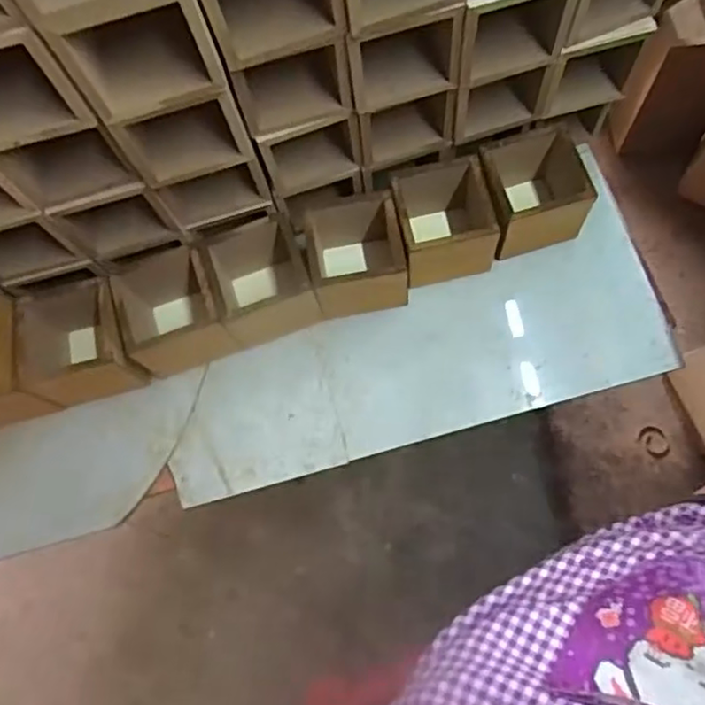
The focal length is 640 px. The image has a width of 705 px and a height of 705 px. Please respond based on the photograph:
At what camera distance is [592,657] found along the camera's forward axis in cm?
41.7

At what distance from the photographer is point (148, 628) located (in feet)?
3.499

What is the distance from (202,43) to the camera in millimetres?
409

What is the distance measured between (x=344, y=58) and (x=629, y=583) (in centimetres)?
43.6

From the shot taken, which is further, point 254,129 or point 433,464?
point 433,464

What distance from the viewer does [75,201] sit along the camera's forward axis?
54.2 centimetres

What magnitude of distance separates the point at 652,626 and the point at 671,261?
0.970 m

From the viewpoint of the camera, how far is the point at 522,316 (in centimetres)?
68.0

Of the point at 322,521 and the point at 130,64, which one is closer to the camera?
the point at 130,64

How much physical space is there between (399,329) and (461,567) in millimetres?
579

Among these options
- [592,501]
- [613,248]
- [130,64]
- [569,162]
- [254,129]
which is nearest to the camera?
[130,64]

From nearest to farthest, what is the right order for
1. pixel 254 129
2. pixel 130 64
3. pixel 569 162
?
pixel 130 64
pixel 254 129
pixel 569 162

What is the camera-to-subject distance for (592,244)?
693 millimetres

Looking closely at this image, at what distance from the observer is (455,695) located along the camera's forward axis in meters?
0.402

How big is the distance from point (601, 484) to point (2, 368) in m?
0.932

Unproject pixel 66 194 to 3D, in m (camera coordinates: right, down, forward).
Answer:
(-0.236, -0.131, 0.535)

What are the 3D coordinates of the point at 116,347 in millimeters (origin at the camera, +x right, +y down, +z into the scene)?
(-221, -5, 610)

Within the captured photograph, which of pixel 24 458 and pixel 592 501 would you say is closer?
pixel 24 458

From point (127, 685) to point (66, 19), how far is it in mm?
1004

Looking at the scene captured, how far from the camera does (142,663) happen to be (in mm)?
1054

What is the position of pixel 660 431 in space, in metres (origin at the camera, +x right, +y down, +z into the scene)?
(0.545, 0.140, 1.128)

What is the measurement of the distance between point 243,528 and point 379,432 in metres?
0.556

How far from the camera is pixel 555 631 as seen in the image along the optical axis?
1.409 feet
